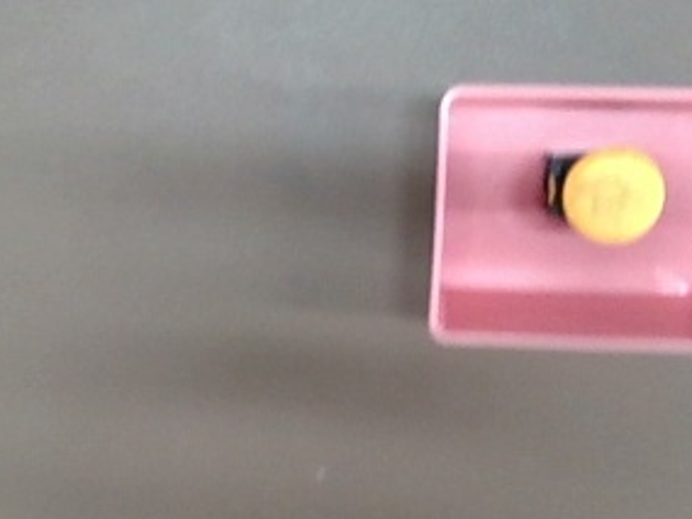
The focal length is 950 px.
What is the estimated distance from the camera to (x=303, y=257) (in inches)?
19.01

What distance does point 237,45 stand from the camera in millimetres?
464

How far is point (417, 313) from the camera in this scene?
0.488 meters

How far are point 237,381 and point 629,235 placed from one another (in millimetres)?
210

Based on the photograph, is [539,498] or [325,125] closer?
[325,125]

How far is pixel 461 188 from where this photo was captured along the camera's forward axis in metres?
0.476

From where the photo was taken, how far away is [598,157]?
39.1cm

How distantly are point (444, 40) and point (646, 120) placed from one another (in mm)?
103

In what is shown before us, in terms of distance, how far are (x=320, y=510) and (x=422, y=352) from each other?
103 mm

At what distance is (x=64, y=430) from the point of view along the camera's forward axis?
49.8 cm

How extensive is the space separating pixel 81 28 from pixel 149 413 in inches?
7.96

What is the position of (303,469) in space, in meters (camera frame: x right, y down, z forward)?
(-0.023, 0.113, 0.502)

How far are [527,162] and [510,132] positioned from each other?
0.055 ft

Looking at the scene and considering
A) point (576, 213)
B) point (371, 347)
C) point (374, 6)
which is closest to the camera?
point (576, 213)

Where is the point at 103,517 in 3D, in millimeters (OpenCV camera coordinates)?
(-134, 143, 506)

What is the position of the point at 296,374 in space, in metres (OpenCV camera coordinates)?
(-0.027, 0.060, 0.493)

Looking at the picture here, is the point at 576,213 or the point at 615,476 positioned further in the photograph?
the point at 615,476

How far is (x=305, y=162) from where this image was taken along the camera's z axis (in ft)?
1.556

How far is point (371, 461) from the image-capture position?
1.647ft

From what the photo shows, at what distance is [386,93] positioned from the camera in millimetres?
469

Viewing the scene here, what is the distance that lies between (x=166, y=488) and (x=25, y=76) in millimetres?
230

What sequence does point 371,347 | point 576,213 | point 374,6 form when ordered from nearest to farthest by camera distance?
point 576,213
point 374,6
point 371,347

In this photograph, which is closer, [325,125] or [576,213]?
[576,213]
